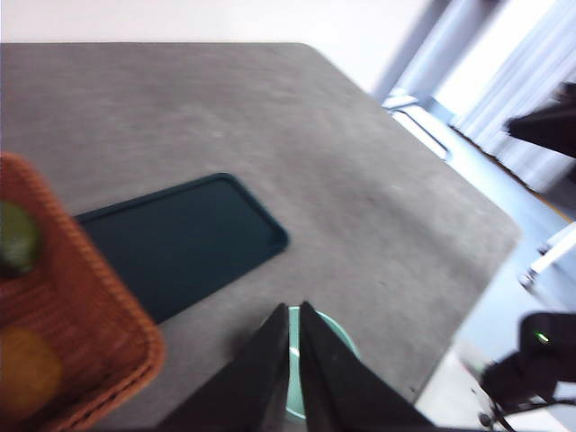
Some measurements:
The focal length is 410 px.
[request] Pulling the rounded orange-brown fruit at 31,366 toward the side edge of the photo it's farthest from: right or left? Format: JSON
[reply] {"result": "right"}
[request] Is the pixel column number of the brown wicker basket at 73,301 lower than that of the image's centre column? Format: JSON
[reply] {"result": "yes"}
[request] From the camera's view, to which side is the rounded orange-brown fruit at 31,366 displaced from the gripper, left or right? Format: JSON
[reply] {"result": "left"}
